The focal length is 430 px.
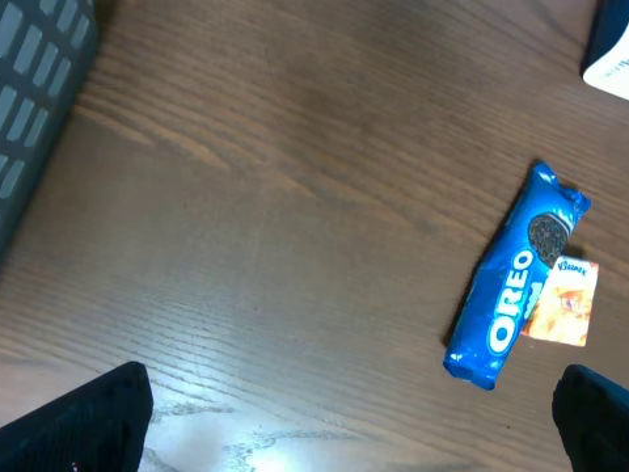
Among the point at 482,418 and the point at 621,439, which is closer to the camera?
the point at 621,439

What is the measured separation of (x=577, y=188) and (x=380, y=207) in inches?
7.50

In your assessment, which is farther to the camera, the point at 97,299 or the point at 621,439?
the point at 97,299

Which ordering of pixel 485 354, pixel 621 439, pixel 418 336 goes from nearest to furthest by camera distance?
pixel 621 439 → pixel 485 354 → pixel 418 336

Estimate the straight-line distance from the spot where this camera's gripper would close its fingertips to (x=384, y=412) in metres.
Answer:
0.29

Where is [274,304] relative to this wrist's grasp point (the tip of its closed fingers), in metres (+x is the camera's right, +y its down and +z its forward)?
(-0.039, 0.022, 0.258)

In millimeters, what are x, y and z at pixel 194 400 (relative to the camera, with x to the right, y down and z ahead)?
(-94, 131, 346)

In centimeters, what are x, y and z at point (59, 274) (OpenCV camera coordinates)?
(-19.4, 3.0, 34.1)

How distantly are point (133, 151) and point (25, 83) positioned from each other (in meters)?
0.10

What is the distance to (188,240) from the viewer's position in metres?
0.35

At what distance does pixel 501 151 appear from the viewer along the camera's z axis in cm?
37.2

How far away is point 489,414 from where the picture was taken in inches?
14.36

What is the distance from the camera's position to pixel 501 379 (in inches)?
14.43

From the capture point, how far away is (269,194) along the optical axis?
35.5cm

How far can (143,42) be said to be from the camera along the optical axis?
1.148ft

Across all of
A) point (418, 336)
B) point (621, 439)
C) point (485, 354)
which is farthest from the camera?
point (418, 336)

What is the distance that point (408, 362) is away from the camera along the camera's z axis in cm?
36.0

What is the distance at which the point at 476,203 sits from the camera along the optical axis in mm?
369

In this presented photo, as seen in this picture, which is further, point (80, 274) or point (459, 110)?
point (459, 110)

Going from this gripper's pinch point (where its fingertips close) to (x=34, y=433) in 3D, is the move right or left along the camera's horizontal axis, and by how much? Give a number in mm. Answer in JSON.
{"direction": "left", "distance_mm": 49}

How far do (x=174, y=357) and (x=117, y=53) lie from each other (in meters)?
0.24

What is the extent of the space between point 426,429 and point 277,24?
36.7 cm

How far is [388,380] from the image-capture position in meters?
0.36

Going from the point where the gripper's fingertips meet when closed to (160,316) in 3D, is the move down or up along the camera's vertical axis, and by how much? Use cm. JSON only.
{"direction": "down", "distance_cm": 3.0}

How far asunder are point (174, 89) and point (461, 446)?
0.39 meters

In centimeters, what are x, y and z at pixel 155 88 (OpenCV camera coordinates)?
(-12.6, -11.7, 35.0)

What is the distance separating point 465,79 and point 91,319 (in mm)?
370
